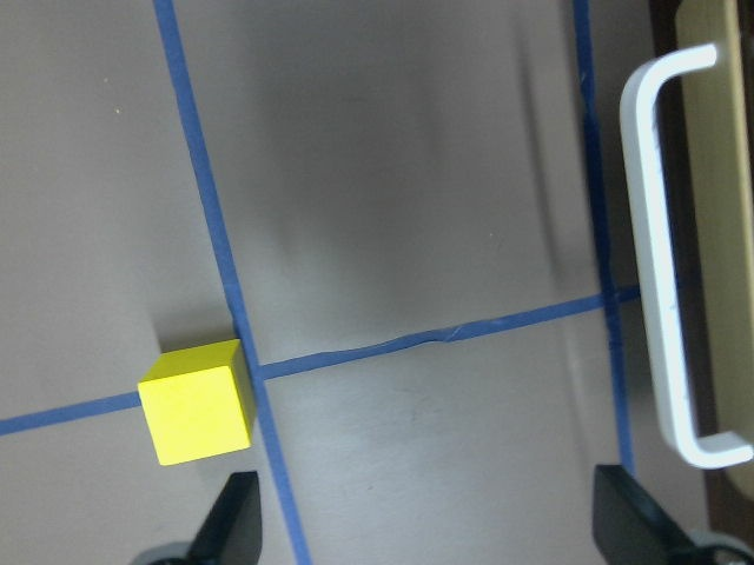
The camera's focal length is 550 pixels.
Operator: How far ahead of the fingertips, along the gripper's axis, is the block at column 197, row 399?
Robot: 5.3 in
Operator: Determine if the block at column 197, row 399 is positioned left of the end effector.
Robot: yes
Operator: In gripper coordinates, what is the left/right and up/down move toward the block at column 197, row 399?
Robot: 4.4 in left / 0.8 in down
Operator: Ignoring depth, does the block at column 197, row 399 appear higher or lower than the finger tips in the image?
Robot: higher
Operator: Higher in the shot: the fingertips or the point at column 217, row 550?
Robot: the fingertips
